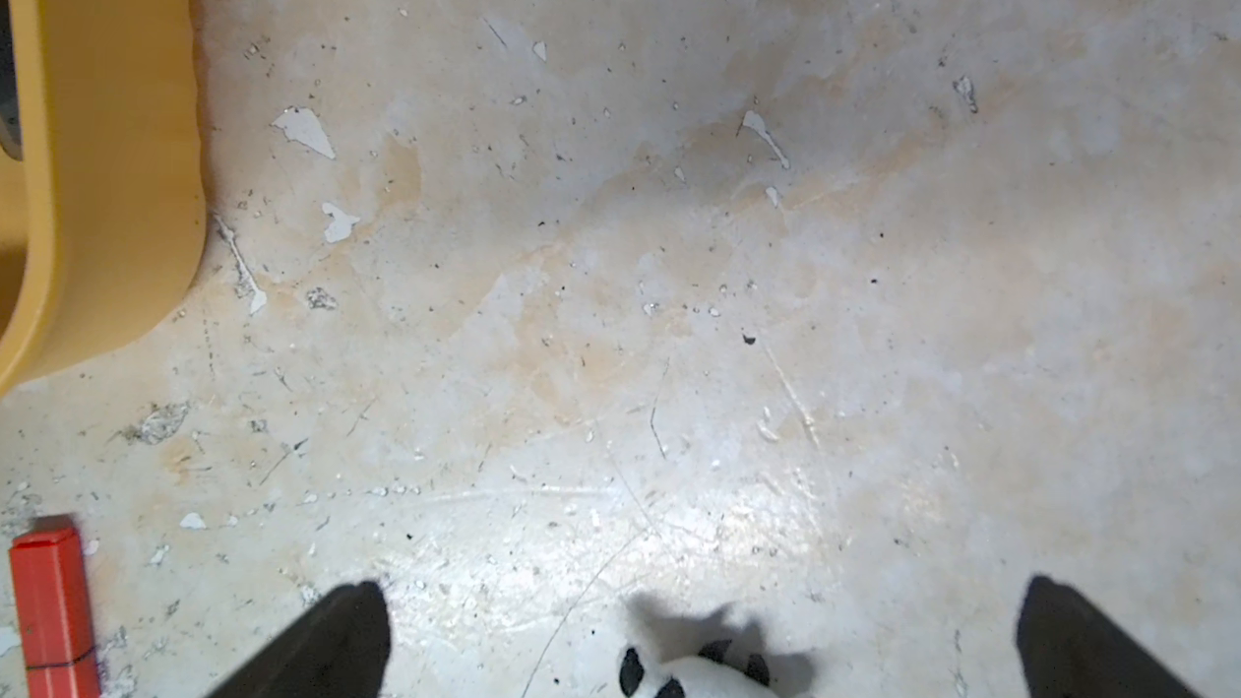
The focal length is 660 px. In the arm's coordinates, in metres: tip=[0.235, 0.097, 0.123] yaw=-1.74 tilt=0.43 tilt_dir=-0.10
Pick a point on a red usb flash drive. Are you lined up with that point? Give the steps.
Red usb flash drive: pixel (47, 552)
Going straight down, the gripper lands at: (688, 407)
Error right in the picture ~ -0.203 m
Error up in the picture ~ -0.044 m
Picture right, in the arm's axes = (cos(yaw), sin(yaw)) = (cos(-1.74), sin(-1.74)) = (-0.168, -0.986)
Picture up, in the arm's axes = (-sin(yaw), cos(yaw)) = (0.986, -0.168)
Move = error right * picture right + error up * picture up = -0.203 * (-0.168, -0.986) + (-0.044) * (0.986, -0.168) = (-0.009, 0.208) m
New position = tip + move = (0.235, 0.097) + (-0.009, 0.208) = (0.226, 0.305) m
Length of the move = sqrt((-0.009)**2 + 0.208**2) = 0.208 m
Lined up (within 0.02 m)? 0.208 >= 0.02, so no
